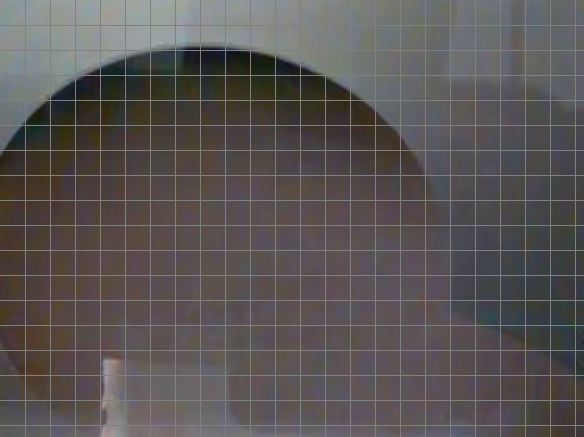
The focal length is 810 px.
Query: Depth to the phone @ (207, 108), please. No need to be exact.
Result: 76 mm or so.
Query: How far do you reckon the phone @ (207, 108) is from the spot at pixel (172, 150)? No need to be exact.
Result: approx 6 mm
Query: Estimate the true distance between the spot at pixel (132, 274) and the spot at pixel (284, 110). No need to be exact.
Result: Approximately 23 mm.
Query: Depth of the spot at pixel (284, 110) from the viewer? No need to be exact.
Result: About 76 mm from the camera.
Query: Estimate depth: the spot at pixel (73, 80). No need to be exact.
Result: The camera is 74 mm from the spot at pixel (73, 80).
